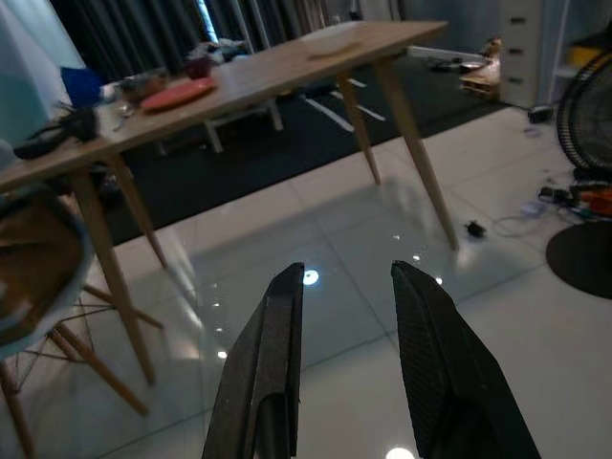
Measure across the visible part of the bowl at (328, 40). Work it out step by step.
Real span: about 13.1 cm
Edges: (306, 47), (356, 33)
Apparent span = sqrt((356 - 306)^2 + (47 - 33)^2) = 52 px
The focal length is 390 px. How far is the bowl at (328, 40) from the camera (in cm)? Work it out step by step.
Distance = focal length * real span / apparent span = 390 * 13.1 / 52 = 98.2 cm
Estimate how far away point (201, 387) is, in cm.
109.7
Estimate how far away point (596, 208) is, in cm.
125.1
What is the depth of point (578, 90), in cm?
91.3
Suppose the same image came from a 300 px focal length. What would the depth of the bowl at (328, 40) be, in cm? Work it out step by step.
Distance = focal length * real span / apparent span = 300 * 13.1 / 52 = 75.6 cm
